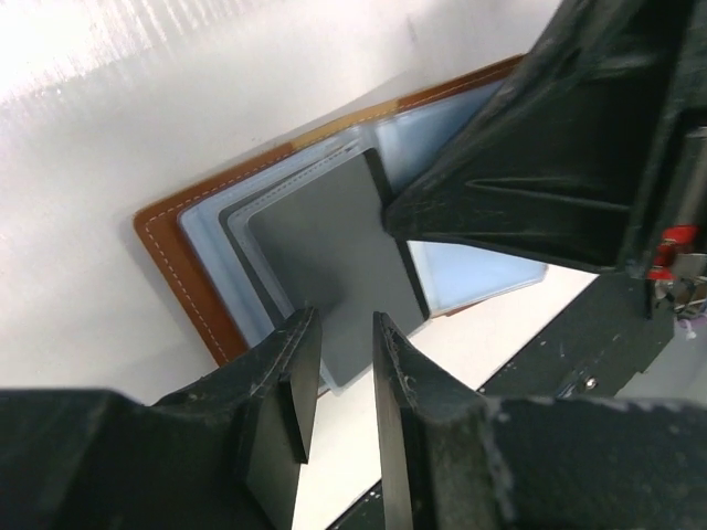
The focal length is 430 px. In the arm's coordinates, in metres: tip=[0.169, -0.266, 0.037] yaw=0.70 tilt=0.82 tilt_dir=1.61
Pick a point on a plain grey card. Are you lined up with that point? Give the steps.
Plain grey card: at (329, 253)
Spot straight below the gripper: (320, 300)
Offset right in the image ≈ 0.003 m
Offset up in the image ≈ 0.019 m
Image right, in the arm's axes = (cos(yaw), sin(yaw)) = (cos(0.70), sin(0.70)) = (0.765, 0.644)
Image up, in the arm's axes = (-sin(yaw), cos(yaw)) = (-0.644, 0.765)
Move = offset right × image right + offset up × image up = 0.003 × (0.765, 0.644) + 0.019 × (-0.644, 0.765) = (-0.010, 0.016) m
New position = tip + move = (0.169, -0.266) + (-0.010, 0.016) = (0.159, -0.250) m
Length of the move = √((-0.010)² + 0.016²) = 0.019 m
Lined up (within 0.02 m)? 0.019 < 0.02, so yes
